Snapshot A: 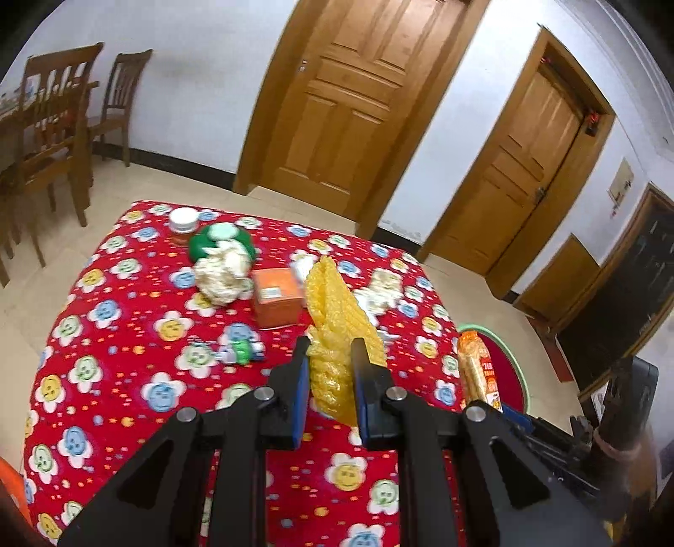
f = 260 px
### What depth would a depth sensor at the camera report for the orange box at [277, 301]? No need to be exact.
The z-distance from the camera to the orange box at [277, 301] is 246 mm.

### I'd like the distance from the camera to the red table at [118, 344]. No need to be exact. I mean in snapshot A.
The picture puts the red table at [118, 344] at a depth of 181 mm.

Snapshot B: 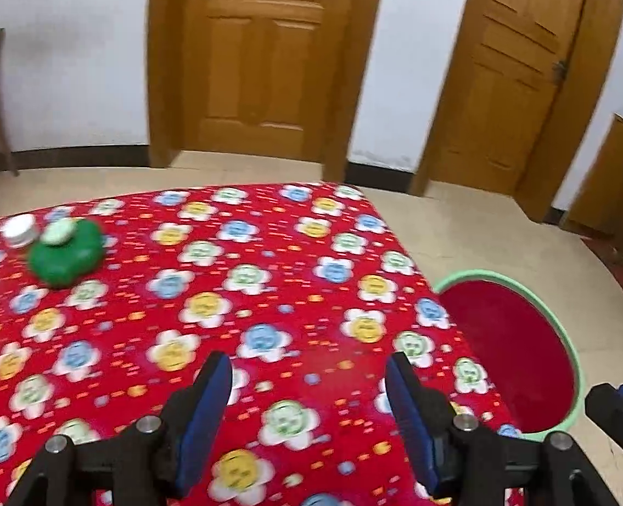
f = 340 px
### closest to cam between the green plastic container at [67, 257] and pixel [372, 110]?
Between the green plastic container at [67, 257] and pixel [372, 110], the one closer to the camera is the green plastic container at [67, 257].

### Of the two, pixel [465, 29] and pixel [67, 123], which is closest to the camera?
From the camera's viewpoint, the closer of pixel [465, 29] and pixel [67, 123] is pixel [465, 29].

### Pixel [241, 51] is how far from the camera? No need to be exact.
From where the picture was taken, pixel [241, 51] is about 1396 mm away.

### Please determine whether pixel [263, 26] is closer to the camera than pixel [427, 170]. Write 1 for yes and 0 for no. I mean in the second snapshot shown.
1

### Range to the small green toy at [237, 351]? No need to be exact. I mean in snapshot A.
The camera sees the small green toy at [237, 351] at a depth of 224 mm.

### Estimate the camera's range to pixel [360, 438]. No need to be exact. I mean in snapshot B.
The depth of pixel [360, 438] is 206 mm.

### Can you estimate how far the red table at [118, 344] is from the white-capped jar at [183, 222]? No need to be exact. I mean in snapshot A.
As the crow flies, the white-capped jar at [183, 222] to the red table at [118, 344] is 175 mm.

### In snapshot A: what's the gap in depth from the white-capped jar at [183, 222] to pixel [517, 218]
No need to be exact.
From the viewpoint, pixel [517, 218] is farther than the white-capped jar at [183, 222] by approximately 1430 mm.

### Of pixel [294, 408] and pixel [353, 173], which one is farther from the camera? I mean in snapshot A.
In terms of distance to the camera, between pixel [353, 173] and pixel [294, 408] the larger belongs to pixel [353, 173].

